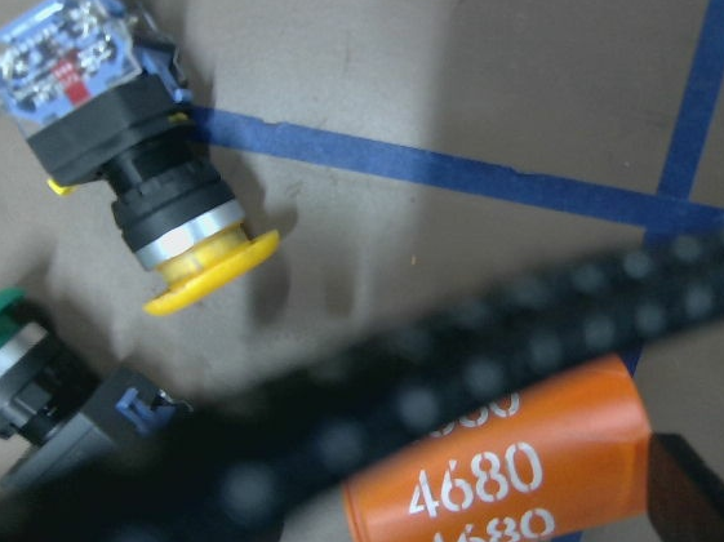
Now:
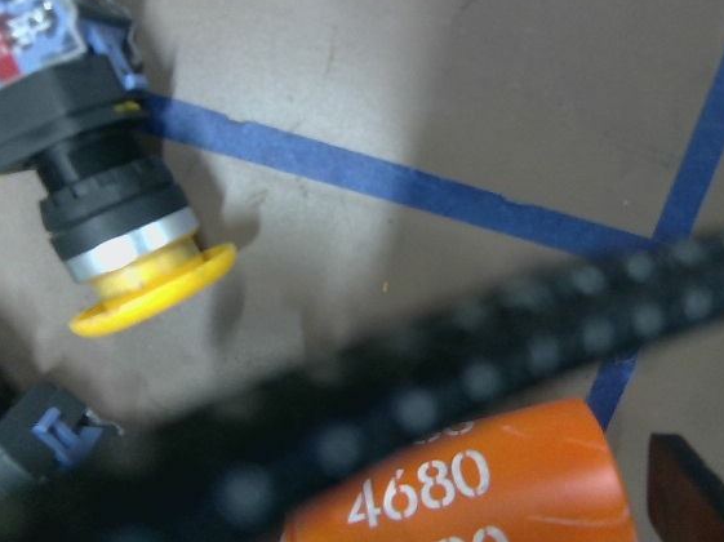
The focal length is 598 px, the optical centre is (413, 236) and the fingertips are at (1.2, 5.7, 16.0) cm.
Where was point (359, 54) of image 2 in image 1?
[372, 54]
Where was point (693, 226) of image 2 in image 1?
[694, 180]
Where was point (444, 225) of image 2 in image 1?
[461, 199]
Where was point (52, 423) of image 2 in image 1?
[132, 401]
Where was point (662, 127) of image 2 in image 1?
[654, 91]
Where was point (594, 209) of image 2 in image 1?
[598, 173]
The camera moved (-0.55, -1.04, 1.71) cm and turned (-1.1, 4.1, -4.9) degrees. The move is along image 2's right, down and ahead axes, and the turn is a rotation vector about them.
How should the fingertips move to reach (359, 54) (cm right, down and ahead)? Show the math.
In image 1: (372, 54)
Lens distortion: small
Corrected for the turn = (372, 54) rotated by (1.1, -4.1, 4.9) degrees = (345, 35)
Shift in y = 35 - 54 = -19 px
Pixels from centre = 35 - 236 = -201 px
Depth = (focal length * move down - pixels from centre * move ahead) / shift = (598 * (-1.04) - (-201) * 1.71) / (-19) = (-621.92 - (-343.71)) / (-19) = -278.21 / (-19) = 14.6 cm
Right of the camera = (x - centre x) * depth / focal length = (359 - 413) * 14.6 / 598 = -1.3 cm
Down from the camera = (y - centre y) * depth / focal length = (54 - 236) * 14.6 / 598 = -4.4 cm
Offset = (right, down, depth) - fingertips = (-1.3, -4.4, 14.6) - (1.2, 5.7, 16.0) = (-2.5, -10.1, -1.4) cm
Would closing now pinch that exact spot? no
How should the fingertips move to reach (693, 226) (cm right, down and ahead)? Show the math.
In image 1: (694, 180)
Lens distortion: small
Corrected for the turn = (694, 180) rotated by (1.1, -4.1, 4.9) degrees = (648, 192)
Shift in x = 648 - 693 = -45 px
Pixels from centre = 648 - 413 = 235 px
Depth = (focal length * move right - pixels from centre * move ahead) / shift = (598 * (-0.55) - 235 * 1.71) / (-45) = (-328.9 - 401.85) / (-45) = -730.75 / (-45) = 16.2 cm
Right of the camera = (x - centre x) * depth / focal length = (693 - 413) * 16.2 / 598 = 7.6 cm
Down from the camera = (y - centre y) * depth / focal length = (226 - 236) * 16.2 / 598 = -0.3 cm
Offset = (right, down, depth) - fingertips = (7.6, -0.3, 16.2) - (1.2, 5.7, 16.0) = (6.4, -6.0, 0.2) cm
Would closing now pinch that exact spot? no
